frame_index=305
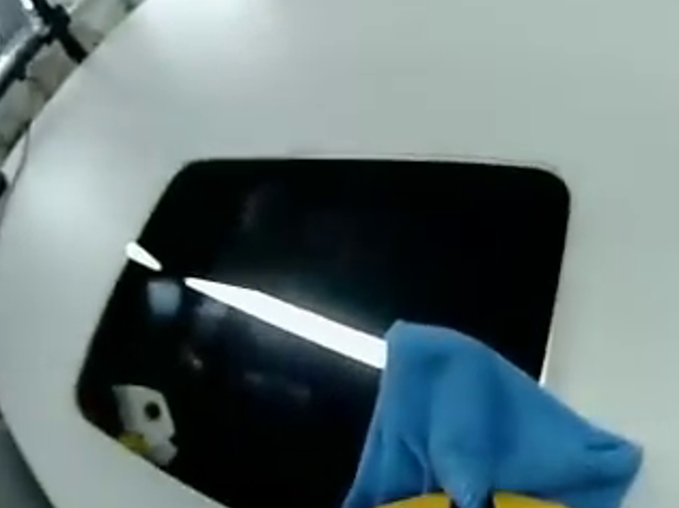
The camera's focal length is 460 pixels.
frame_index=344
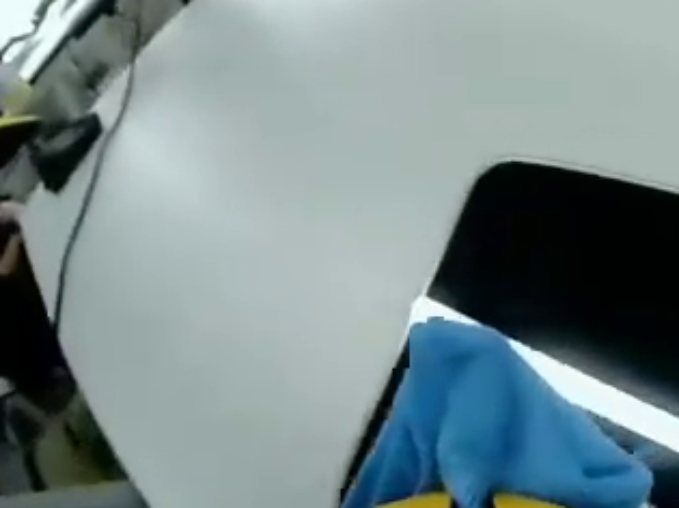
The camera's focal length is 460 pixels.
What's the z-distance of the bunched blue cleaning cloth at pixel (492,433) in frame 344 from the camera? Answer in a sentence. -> It's about 107 mm away.
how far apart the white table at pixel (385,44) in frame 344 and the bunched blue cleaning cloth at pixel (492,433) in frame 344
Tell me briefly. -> Best guess: 242 mm.
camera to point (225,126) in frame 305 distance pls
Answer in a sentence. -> I'd estimate 287 mm.
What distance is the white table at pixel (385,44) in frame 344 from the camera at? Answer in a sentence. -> I'd say 268 mm.
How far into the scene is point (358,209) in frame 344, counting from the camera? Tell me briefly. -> Maybe 204 mm.
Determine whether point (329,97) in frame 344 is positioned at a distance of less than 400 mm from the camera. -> yes
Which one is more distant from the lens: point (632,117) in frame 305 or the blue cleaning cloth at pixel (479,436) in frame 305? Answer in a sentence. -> Point (632,117) in frame 305 is further.
